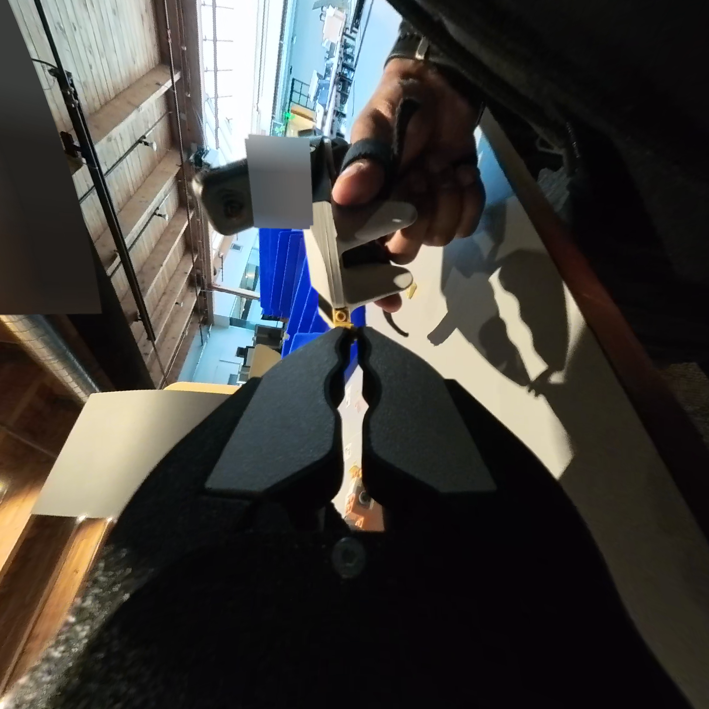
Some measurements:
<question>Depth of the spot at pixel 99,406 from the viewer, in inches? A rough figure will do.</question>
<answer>Depth: 30in.</answer>
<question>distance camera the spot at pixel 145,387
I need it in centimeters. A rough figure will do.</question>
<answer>That's 416cm.</answer>
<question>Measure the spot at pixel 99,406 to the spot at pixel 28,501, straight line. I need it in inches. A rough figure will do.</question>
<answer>roughly 171in</answer>
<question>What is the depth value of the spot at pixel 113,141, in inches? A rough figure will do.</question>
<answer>Estimated at 150in.</answer>
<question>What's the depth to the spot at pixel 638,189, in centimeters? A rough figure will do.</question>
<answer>Looks like 15cm.</answer>
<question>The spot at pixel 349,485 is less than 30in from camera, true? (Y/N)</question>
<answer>Y</answer>
